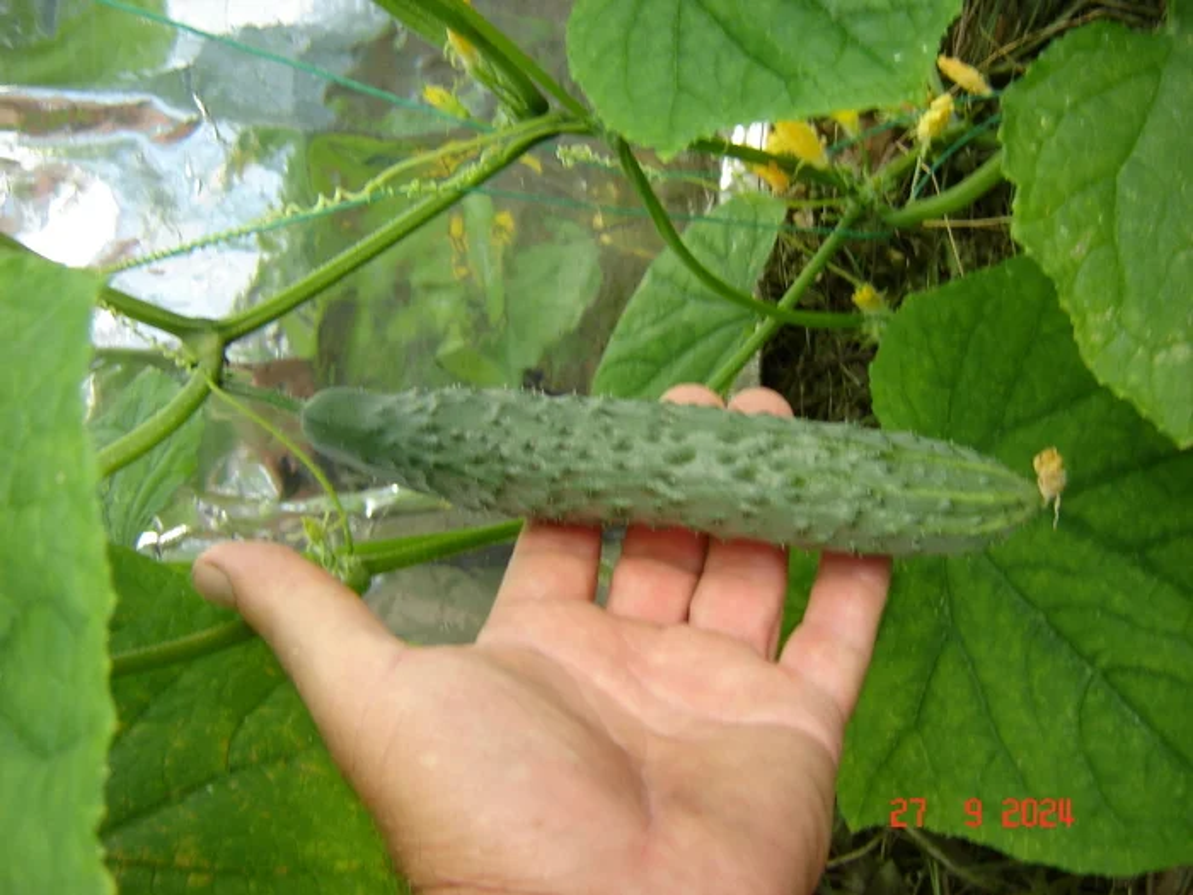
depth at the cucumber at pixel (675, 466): 36.2 cm.
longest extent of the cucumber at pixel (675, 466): 19.5 cm.
